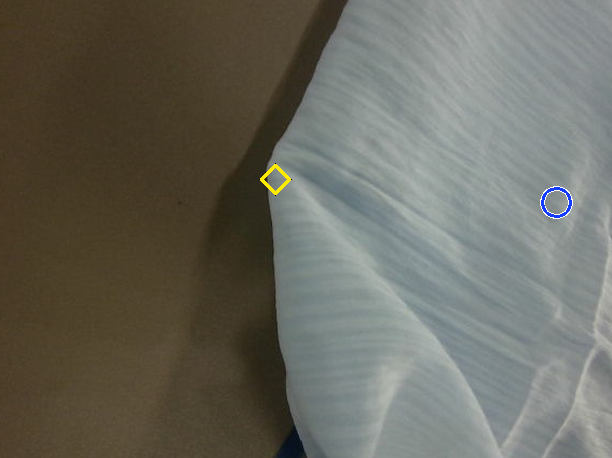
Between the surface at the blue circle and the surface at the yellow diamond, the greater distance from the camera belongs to the surface at the blue circle.
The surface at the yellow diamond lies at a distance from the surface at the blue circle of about 123 mm.
